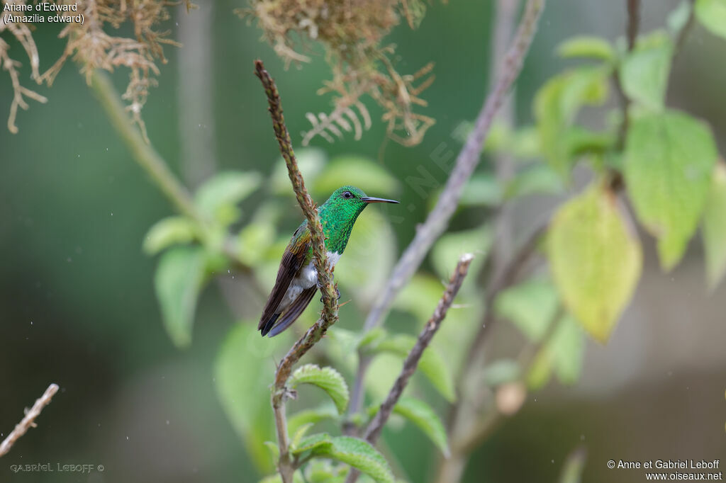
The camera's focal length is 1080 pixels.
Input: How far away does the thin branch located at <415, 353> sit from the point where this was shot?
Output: 458 mm.
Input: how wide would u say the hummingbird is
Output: 27 mm.
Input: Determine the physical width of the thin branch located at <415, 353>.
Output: 5 mm.
